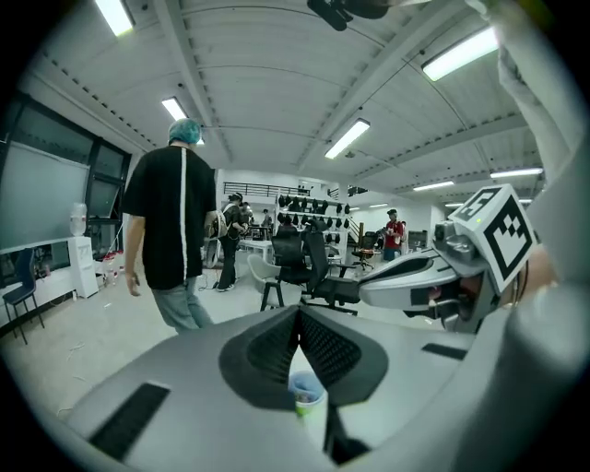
Compute the depth of the spot at pixel x=242, y=134 in camera coordinates. Use metres.
Answer:
2.29 meters
Of the two, the spot at pixel x=207, y=281 and the spot at pixel x=296, y=142, which is closest to the camera?
Answer:
the spot at pixel x=207, y=281
In this picture, how far from the camera is the spot at pixel x=395, y=181, in metres?
Answer:
3.77 meters
Distance of the spot at pixel x=277, y=241 relative to the spot at pixel x=242, y=134, in metres?
Answer:
2.26 meters
